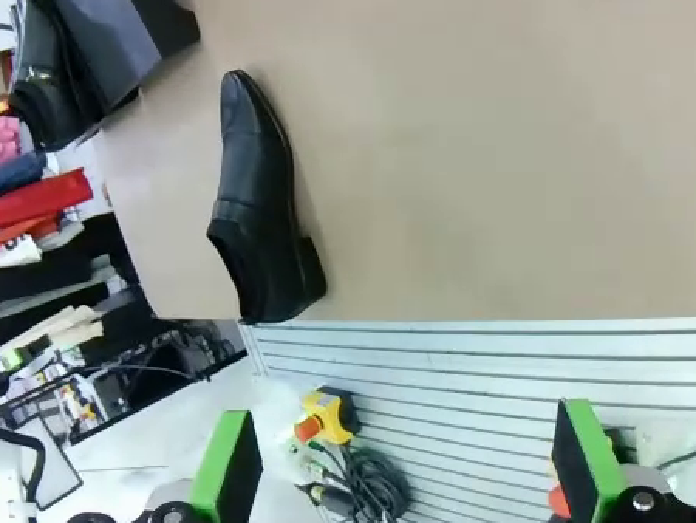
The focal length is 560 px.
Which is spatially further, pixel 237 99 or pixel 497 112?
pixel 237 99

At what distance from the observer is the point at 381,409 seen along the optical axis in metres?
0.891

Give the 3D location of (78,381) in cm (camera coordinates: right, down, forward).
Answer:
(-164.7, 72.1, 310.3)

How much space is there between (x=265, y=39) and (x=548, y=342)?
454 mm

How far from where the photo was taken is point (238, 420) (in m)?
0.130

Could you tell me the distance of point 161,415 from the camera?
1247 millimetres

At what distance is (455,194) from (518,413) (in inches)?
14.18

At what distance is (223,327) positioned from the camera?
3.171 m

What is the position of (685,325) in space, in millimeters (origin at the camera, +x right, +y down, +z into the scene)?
(323, 63, 471)

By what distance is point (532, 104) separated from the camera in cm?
37.2

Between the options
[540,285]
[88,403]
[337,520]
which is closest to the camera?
[540,285]

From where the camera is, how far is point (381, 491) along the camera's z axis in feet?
3.091

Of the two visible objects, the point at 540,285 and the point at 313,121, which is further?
the point at 313,121

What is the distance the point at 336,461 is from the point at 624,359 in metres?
0.611

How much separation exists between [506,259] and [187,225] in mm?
545

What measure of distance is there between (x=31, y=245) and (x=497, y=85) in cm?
185.1

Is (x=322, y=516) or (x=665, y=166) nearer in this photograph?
(x=665, y=166)

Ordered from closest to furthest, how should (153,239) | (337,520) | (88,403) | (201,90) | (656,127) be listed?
(656,127) < (201,90) < (153,239) < (337,520) < (88,403)

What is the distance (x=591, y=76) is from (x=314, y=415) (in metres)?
0.742

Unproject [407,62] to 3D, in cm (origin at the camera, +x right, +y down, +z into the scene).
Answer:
(4.7, -16.2, 43.6)

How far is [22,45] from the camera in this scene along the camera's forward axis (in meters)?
0.714

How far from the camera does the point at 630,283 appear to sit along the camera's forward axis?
0.363 m

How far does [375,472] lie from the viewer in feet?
3.083
